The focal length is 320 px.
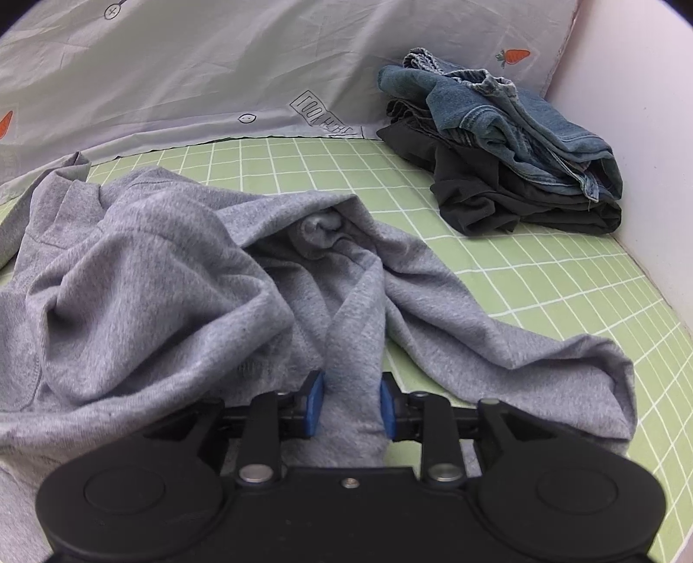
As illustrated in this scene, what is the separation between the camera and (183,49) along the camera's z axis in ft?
0.969

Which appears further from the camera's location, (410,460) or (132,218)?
(410,460)

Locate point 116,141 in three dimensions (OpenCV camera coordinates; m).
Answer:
(-0.352, -0.236, 0.337)

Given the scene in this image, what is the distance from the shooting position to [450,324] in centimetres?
16.2

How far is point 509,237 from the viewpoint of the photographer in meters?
0.310

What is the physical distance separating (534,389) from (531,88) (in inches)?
20.55

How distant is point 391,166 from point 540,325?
262 millimetres

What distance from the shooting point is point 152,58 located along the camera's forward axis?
0.286m

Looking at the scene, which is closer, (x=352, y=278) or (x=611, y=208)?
(x=352, y=278)

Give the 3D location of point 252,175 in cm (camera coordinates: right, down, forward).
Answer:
(-11.2, -13.9, 32.7)

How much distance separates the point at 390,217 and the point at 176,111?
1.183ft

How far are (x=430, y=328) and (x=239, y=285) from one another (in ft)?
0.359

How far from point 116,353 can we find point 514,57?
0.592m

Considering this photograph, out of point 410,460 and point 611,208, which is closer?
point 410,460

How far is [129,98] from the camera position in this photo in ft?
1.036

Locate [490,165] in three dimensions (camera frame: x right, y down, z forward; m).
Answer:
(0.134, -0.133, 0.277)

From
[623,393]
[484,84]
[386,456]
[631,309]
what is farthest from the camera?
[631,309]

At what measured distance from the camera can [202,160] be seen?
1.133 ft

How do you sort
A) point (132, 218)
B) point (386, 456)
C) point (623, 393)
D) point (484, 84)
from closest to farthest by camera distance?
point (132, 218) < point (386, 456) < point (623, 393) < point (484, 84)

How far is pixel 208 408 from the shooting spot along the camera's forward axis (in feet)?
0.269

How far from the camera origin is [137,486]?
4.3cm

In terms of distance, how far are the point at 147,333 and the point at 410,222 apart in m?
0.262

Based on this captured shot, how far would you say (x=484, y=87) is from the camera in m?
0.227
